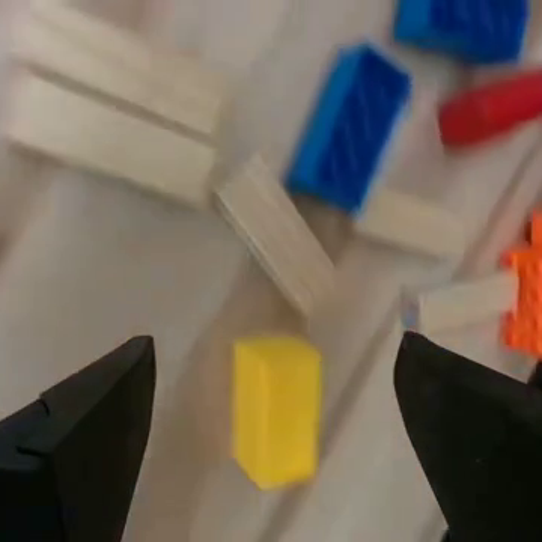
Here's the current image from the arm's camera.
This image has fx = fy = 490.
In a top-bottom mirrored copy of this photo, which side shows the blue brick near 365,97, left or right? right
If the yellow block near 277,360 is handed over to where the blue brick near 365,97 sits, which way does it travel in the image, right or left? right
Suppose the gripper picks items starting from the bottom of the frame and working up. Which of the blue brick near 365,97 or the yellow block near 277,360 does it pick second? the blue brick
